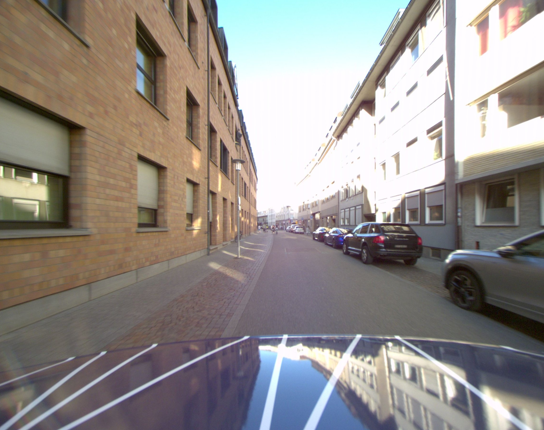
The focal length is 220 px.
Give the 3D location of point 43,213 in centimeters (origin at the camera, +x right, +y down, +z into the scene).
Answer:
(-439, -2, 450)

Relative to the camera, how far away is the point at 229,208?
17298mm

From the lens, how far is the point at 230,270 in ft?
27.3

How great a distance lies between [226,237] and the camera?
16.4 metres

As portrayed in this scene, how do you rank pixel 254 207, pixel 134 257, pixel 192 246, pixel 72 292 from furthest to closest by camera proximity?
pixel 254 207, pixel 192 246, pixel 134 257, pixel 72 292

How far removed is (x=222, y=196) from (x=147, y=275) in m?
9.07

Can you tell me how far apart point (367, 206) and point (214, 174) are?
11896mm

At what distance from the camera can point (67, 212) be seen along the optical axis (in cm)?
458

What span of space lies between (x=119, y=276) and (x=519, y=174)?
10.6 m

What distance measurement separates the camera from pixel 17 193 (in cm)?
403

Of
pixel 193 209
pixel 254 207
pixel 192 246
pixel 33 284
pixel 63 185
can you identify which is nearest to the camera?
pixel 33 284

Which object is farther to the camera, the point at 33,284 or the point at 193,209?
the point at 193,209

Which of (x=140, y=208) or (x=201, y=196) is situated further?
(x=201, y=196)

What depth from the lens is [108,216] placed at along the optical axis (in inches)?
204

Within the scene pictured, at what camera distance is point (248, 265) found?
9212mm

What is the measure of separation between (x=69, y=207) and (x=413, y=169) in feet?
42.6

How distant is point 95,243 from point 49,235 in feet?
2.25

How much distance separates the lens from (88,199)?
4.69 m

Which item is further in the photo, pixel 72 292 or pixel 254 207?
pixel 254 207

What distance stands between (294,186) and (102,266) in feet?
223

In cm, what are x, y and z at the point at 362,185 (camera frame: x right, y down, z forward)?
(747, -243, 1761)

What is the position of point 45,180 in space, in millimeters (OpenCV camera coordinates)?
(-4054, -614, 4236)

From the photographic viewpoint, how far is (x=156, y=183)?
24.8 feet
